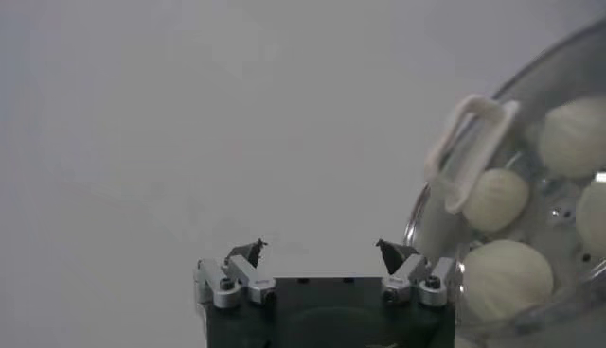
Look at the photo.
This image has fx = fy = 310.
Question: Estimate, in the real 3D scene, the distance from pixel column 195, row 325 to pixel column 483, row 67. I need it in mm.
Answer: Around 740 mm, point to point.

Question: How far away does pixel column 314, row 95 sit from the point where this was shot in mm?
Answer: Somewhere near 597 mm.

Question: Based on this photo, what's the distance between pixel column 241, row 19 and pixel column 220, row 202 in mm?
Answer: roughly 352 mm

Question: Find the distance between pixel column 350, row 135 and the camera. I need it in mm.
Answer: The depth is 598 mm.

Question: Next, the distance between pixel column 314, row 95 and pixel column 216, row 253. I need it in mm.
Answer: Estimated: 349 mm.

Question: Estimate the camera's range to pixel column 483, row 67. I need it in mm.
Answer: 613 mm.

